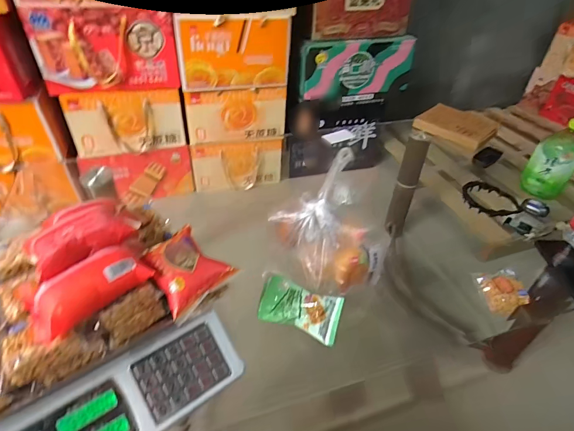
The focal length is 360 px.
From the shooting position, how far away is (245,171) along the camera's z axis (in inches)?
65.01

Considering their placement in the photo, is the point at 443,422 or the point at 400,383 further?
the point at 400,383

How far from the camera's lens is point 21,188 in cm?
136.9

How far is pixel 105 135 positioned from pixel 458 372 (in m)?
1.495

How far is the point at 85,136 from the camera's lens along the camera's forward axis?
1.350 metres

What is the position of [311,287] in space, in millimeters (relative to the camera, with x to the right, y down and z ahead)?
(44, 127, 630)

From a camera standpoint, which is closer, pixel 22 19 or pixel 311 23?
pixel 22 19

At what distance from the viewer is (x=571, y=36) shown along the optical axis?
2014mm

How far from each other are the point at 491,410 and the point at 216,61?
145.1 centimetres

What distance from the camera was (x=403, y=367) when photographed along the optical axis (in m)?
1.179

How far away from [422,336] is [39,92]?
1.540 m

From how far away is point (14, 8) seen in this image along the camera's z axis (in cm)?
108.0

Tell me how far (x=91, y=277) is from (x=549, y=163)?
1.008 m

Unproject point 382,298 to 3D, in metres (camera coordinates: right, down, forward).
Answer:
(0.335, 0.292, 1.244)

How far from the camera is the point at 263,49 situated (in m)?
1.311

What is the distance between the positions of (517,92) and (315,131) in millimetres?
1662

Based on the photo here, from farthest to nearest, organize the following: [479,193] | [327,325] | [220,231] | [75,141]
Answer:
[220,231] → [75,141] → [479,193] → [327,325]

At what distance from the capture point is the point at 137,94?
132.2 cm

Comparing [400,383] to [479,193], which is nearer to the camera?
[479,193]

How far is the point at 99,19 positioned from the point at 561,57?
2.413 meters

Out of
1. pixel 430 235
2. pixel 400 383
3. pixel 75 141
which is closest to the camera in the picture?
pixel 400 383

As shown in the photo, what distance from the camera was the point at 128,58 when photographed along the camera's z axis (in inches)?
48.87

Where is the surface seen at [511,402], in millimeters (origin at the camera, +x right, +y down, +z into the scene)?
(647, 538, 1026)
